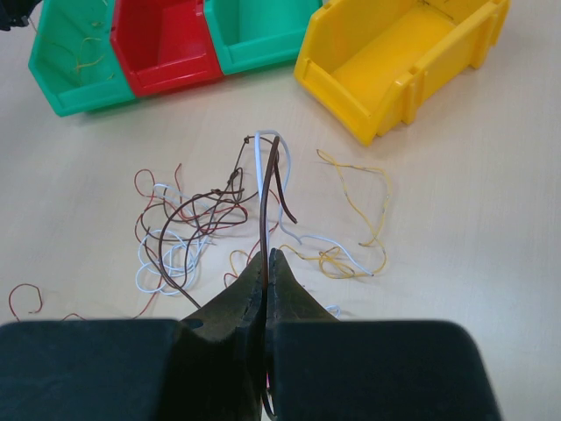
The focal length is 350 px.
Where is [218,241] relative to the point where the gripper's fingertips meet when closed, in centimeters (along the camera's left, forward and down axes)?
(6.1, 21.4, 1.1)

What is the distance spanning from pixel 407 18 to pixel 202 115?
0.844ft

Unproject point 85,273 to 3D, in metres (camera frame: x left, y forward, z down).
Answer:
(0.228, 0.398, 0.070)

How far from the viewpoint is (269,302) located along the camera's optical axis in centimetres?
9.0

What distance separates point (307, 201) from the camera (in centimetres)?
35.0

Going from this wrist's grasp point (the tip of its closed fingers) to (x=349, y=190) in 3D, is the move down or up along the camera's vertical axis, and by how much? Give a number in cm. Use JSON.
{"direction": "up", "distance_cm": 4.1}

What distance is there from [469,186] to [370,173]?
0.089m

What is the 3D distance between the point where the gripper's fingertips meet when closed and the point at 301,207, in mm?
203

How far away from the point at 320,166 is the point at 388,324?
0.331m

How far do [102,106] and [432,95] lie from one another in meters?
0.400

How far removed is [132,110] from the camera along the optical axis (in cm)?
46.0

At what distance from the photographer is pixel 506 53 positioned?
13.35 inches

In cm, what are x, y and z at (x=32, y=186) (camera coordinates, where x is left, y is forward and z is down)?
(34.0, 46.8, -3.7)

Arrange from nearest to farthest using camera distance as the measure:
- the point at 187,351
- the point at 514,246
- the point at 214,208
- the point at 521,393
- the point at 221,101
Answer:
the point at 187,351
the point at 521,393
the point at 514,246
the point at 214,208
the point at 221,101

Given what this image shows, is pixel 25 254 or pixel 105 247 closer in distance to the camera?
pixel 105 247

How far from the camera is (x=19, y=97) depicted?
539 millimetres

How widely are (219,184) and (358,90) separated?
0.181m

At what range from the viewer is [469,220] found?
30.1cm

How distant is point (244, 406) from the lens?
68 mm

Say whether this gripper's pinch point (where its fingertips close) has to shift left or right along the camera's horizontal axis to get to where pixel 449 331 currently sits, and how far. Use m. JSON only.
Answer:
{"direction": "right", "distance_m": 0.021}

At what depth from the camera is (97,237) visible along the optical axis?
410 millimetres

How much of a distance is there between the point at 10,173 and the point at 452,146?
1.883 ft

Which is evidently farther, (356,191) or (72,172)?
(72,172)

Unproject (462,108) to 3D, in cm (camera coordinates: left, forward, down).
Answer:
(-17.5, 33.4, -10.2)

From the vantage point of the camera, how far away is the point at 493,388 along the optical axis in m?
0.259

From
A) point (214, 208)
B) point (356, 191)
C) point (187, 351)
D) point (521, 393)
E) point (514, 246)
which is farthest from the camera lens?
point (214, 208)

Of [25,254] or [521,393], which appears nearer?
[521,393]
